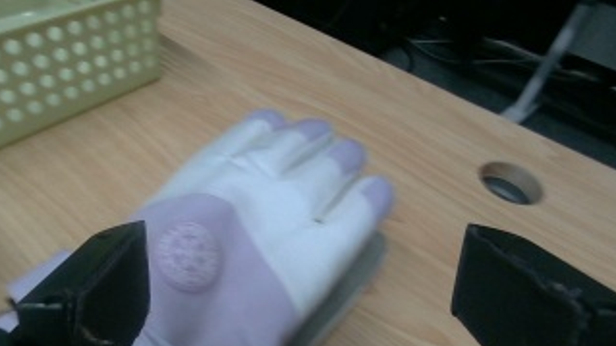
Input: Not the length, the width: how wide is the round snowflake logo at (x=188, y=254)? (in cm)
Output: 2.5 cm wide.
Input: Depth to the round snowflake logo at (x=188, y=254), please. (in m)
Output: It's roughly 0.171 m from the lens.
